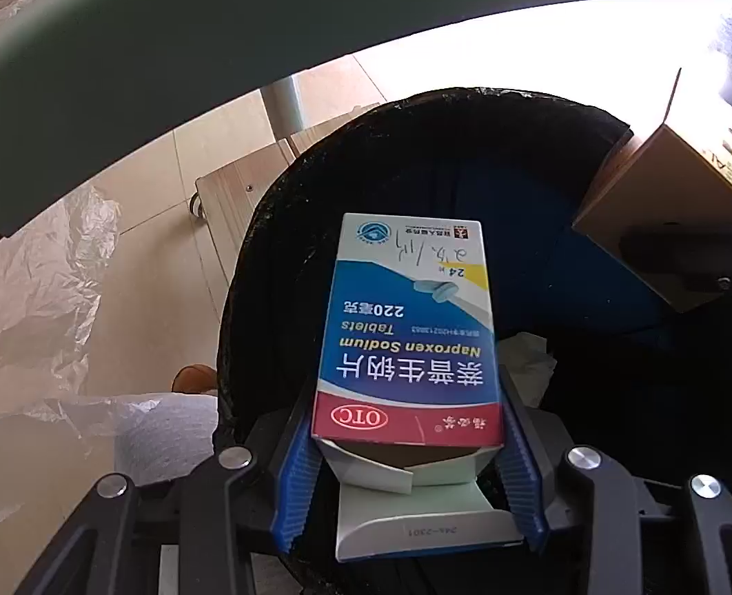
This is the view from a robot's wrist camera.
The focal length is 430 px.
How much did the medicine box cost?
I can't tell from the photo what was paid for it.
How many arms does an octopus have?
Eight arms.
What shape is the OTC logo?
The OTC logo is an oval.
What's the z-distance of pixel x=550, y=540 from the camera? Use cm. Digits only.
6.2
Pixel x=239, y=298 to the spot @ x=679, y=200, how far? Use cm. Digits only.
14.3
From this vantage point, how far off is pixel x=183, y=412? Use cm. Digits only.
24.2
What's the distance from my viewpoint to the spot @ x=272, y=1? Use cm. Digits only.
6.0
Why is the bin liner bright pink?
It isn't pink; it's black.
